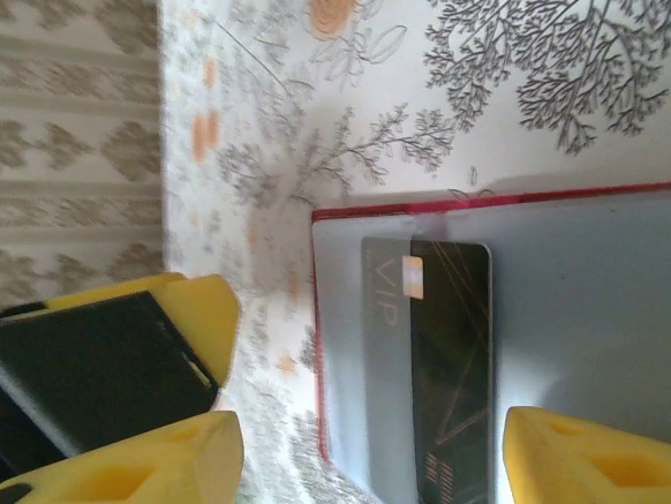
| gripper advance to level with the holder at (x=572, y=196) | 2.3 cm. |
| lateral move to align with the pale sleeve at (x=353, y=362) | Left: 0.6 cm. |
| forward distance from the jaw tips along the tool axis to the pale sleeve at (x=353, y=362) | 6.1 cm. |
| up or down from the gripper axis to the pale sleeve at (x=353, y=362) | Down. |
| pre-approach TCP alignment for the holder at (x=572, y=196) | Right: 4.3 cm / up: 4.3 cm. |
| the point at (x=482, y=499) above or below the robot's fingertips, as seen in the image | Below. |
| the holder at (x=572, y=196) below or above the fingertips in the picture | Above. |
